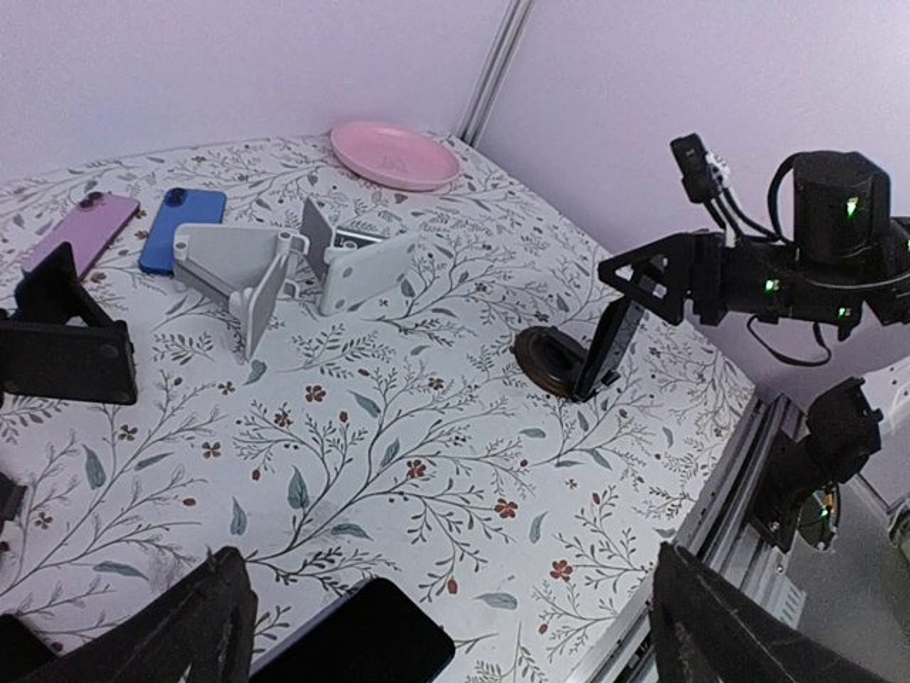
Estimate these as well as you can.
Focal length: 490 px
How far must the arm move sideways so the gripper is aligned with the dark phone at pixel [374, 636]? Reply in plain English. Approximately 4.4cm left.
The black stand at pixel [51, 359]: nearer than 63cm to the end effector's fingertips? Yep
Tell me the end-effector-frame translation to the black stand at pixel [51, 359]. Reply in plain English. Shift 26.2cm left, 3.2cm down and 15.0cm forward.
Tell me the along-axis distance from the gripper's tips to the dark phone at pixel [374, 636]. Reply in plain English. Roughly 8.1cm.
